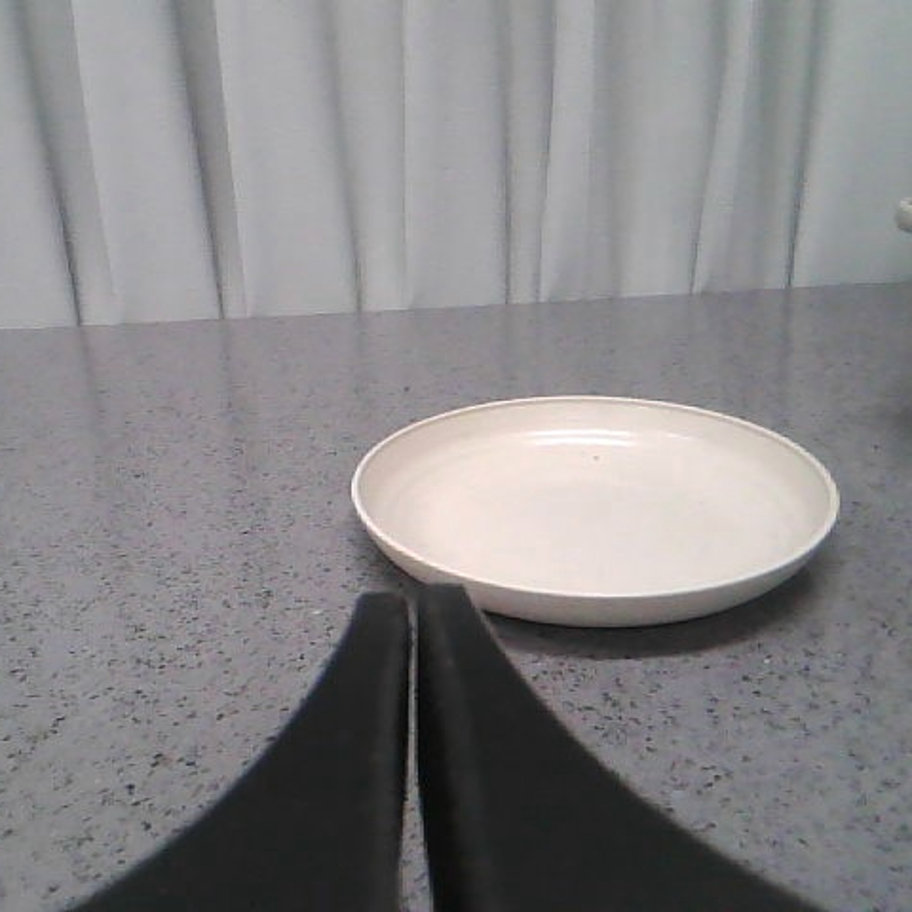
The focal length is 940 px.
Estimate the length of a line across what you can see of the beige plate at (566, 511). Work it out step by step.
Physical span ≈ 18.5 cm
Edge pixels: (358, 511), (836, 511)
Span in the image = 836 - 358 = 478 px
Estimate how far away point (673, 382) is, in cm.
59.3
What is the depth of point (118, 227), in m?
0.79
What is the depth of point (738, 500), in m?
0.41
